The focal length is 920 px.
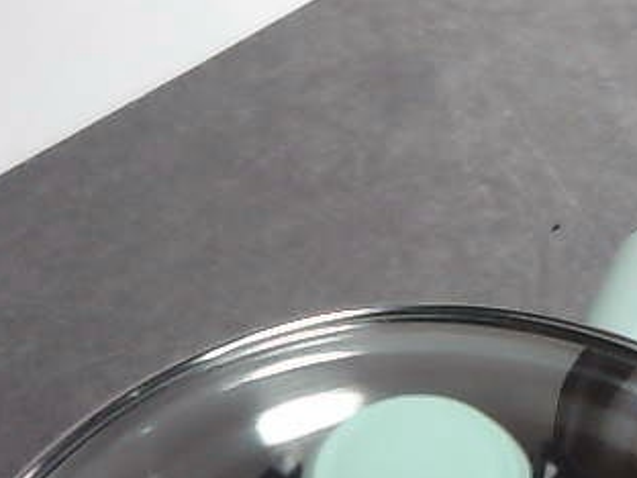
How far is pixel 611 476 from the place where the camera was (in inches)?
7.35

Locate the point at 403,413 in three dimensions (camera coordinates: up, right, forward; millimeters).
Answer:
(-23, 11, 122)

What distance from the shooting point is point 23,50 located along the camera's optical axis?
532 millimetres

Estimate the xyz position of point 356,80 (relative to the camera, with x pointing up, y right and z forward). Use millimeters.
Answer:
(101, 24, 596)

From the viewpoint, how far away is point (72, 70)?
1.840 ft

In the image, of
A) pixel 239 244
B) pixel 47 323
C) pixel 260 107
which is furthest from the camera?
pixel 260 107

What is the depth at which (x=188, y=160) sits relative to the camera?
0.538 metres

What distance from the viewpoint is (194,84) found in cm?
60.9

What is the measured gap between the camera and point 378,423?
12.1 cm

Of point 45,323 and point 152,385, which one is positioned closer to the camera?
point 152,385

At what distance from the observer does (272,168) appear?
523mm

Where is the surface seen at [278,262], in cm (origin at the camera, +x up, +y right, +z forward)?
(-1.2, -1.9, 45.7)

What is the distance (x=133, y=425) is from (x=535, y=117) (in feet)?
1.336

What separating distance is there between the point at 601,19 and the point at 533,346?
50.4 cm

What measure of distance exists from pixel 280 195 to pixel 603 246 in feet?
0.565

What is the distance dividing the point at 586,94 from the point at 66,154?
311 mm

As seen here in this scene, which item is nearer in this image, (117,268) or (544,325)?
(544,325)

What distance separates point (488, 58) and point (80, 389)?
0.349 m

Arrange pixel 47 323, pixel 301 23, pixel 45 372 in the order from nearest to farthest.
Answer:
1. pixel 45 372
2. pixel 47 323
3. pixel 301 23

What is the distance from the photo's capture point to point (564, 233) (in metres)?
0.453

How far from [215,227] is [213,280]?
0.042 m

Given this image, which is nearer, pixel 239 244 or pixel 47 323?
pixel 47 323

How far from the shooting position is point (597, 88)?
22.21 inches
